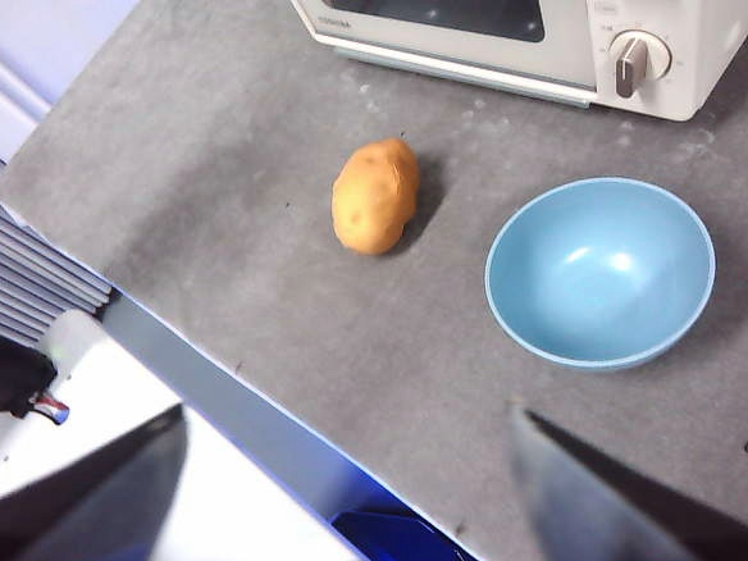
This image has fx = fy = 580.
For the blue bowl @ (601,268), what's the left/right correction for the gripper?
Answer:
Just about 6.6 in to the right.
Along the gripper's forward direction, how far do the fingertips have left to the blue bowl?
Answer:
The blue bowl: 9.8 in.
